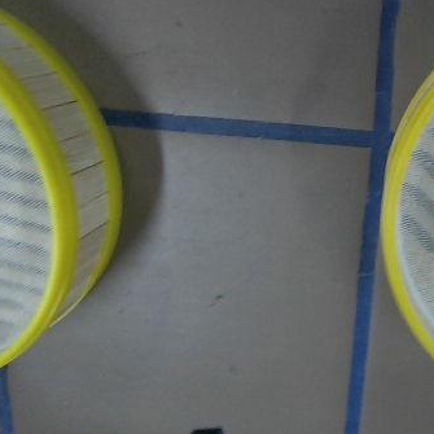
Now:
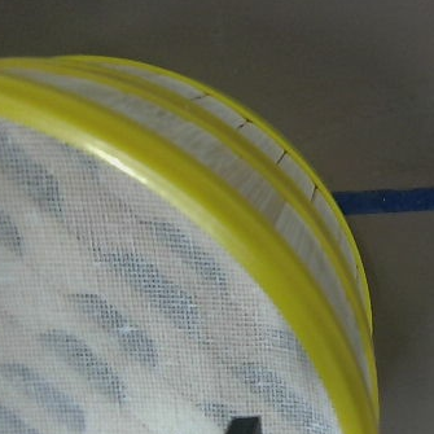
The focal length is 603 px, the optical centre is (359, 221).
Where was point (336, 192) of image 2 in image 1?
[103, 108]
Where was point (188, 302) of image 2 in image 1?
out of view
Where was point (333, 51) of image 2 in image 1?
[102, 5]
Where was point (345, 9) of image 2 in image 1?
out of view
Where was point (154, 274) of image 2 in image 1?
out of view
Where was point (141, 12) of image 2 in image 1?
out of view
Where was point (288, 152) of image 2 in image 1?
[59, 72]
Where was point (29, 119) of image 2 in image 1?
out of view
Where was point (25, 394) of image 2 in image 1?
out of view
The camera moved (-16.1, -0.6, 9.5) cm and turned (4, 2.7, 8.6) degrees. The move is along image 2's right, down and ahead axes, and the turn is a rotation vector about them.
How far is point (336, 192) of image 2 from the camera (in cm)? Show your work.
Same point in image 1: (103, 108)
Lens distortion: small
Corrected for the turn = (103, 108) rotated by (-4, -2.7, -8.6) degrees = (60, 191)
Shift in x = 60 - 336 = -276 px
Pixels from centre = 60 - 359 = -299 px
Depth = (focal length * move right - pixels from centre * move ahead) / shift = (603 * (-16.1) - (-299) * 9.5) / (-276) = (-9708.3 - (-2840.5)) / (-276) = -6867.8 / (-276) = 24.9 cm
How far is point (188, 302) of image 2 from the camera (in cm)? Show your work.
Same point in image 1: out of view, so can't triangulate
Estimated depth ≈ 17.1 cm
